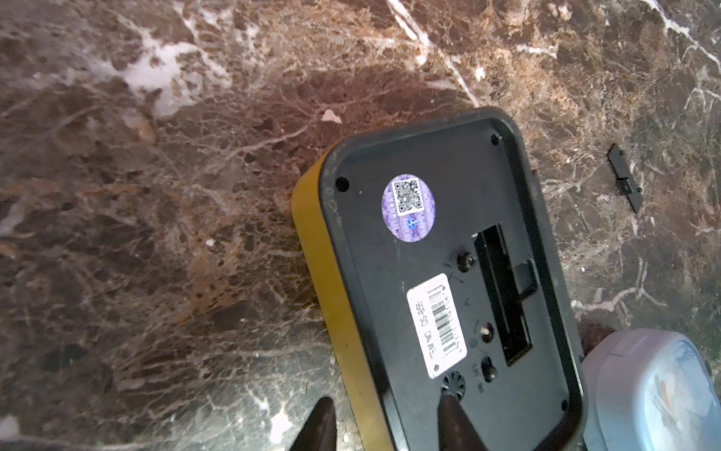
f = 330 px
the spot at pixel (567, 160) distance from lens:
8.7 in.
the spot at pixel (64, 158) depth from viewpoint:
4.4 in.
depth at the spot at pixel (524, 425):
5.3 in.
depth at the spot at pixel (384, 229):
4.5 in.
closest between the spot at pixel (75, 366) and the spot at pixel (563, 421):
The spot at pixel (75, 366).
